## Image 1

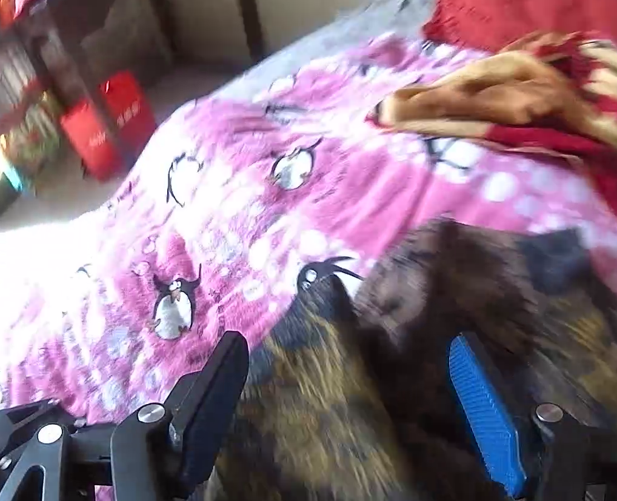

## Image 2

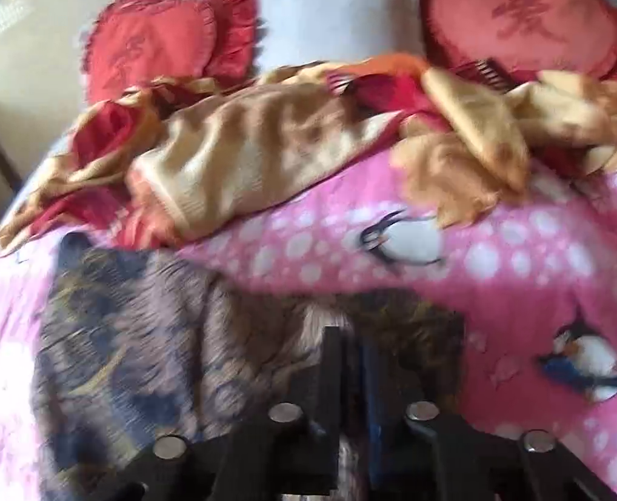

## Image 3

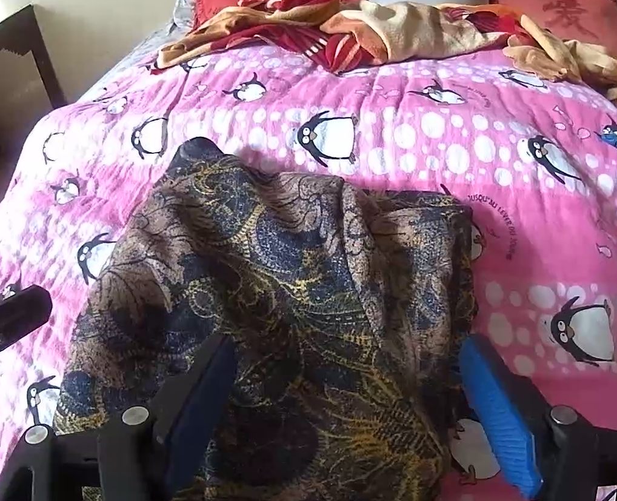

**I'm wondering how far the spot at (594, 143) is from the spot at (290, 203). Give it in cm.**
28.0 cm

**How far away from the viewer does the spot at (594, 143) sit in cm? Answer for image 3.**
25.7 cm

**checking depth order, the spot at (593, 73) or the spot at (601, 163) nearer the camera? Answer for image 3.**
The spot at (601, 163)

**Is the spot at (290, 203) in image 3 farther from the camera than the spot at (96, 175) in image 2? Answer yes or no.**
No

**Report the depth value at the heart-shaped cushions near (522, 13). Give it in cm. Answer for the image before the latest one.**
44.2 cm

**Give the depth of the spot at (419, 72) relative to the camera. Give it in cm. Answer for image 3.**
33.4 cm

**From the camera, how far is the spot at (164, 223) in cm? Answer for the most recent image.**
22.8 cm

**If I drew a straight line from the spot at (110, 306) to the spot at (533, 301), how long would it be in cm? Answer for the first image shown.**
26.5 cm

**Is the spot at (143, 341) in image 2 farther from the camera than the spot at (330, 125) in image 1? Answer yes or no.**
No

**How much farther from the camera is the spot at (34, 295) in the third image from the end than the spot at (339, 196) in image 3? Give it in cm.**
6.6 cm

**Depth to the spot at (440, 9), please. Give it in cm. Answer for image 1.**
53.8 cm

